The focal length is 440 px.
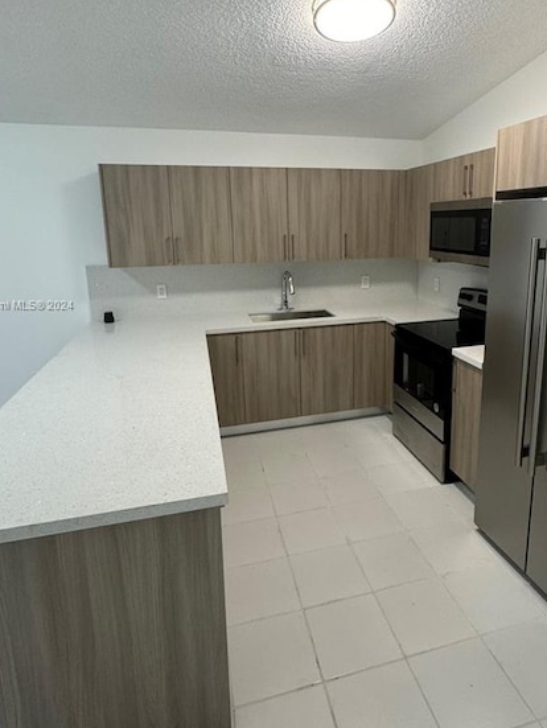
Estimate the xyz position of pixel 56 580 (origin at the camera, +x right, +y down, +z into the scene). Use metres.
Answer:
(-0.56, 0.56, 1.34)

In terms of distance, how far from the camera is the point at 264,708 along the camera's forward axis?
165cm

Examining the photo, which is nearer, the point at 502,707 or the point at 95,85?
the point at 502,707

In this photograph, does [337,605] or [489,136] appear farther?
[489,136]

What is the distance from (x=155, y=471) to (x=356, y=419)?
2.58 metres

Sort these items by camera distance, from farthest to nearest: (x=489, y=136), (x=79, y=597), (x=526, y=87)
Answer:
(x=489, y=136) → (x=526, y=87) → (x=79, y=597)

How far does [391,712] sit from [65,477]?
4.26 ft

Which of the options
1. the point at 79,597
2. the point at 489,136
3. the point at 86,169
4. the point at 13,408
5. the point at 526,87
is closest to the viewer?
the point at 79,597

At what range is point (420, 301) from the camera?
3.89 metres

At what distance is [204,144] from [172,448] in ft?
8.81

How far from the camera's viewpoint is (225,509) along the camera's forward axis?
8.99 feet

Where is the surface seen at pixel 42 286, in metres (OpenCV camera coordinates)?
(-1.70, -0.63, 3.45)

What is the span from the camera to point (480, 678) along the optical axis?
5.38 feet

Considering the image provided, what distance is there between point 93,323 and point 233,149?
5.71 feet

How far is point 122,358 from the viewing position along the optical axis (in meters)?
2.51

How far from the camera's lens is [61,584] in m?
1.35

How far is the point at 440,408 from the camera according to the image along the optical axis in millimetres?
2674

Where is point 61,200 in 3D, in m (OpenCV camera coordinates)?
(-1.53, -1.24, 3.27)

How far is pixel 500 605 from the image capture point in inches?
75.2

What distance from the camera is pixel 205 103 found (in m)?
2.80

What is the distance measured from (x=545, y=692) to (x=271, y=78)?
3183mm

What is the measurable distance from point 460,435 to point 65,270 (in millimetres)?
3034

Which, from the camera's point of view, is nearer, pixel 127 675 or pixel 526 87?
pixel 127 675
